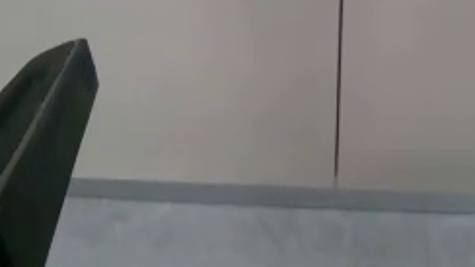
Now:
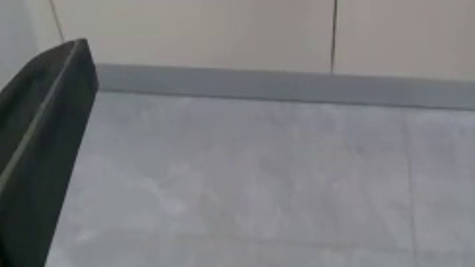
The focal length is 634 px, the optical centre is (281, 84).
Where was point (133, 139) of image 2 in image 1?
[103, 259]
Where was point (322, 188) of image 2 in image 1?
out of view
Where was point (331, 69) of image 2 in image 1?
[335, 182]
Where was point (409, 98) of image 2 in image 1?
[429, 200]
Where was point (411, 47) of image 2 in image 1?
[432, 157]
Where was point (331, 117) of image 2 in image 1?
[337, 225]
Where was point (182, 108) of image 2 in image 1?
[161, 214]
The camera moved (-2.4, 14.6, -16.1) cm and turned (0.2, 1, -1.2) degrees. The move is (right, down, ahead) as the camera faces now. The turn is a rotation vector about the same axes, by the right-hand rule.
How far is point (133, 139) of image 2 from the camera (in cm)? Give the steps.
Match in image 1: (103, 259)
Lens distortion: small
Without the rotation = (103, 259) rotated by (-0.2, -1, 1.2) degrees = (87, 258)
Disparity in y = 258 - 139 = 119 px
Pixels from centre = 258 - 84 = 174 px
Depth = (focal length * move down - pixels from centre * move ahead) / disparity = (634 * 14.6 - 174 * (-16.1)) / 119 = (9256.4 - (-2801.4)) / 119 = 12057.8 / 119 = 101.3 cm
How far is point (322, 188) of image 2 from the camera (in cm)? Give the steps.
Match in image 1: out of view, so can't triangulate
Depth by eye ~ 92.8 cm
